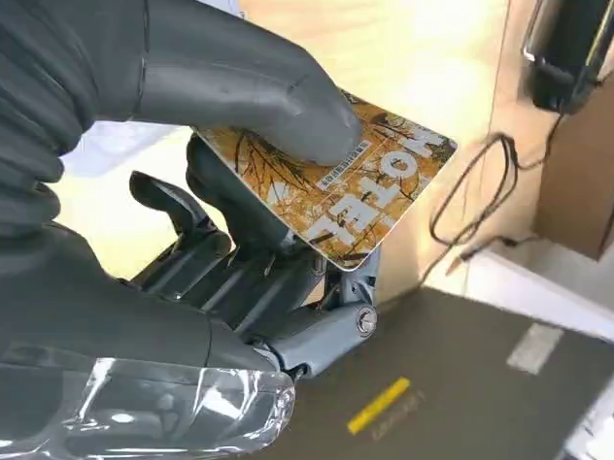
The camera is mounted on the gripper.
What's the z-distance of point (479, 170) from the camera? 52 centimeters
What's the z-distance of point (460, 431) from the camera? 32 centimeters
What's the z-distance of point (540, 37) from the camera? 47 centimeters
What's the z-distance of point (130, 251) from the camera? 27 centimeters
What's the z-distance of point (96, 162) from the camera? 23 centimeters
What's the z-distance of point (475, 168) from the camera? 51 centimeters
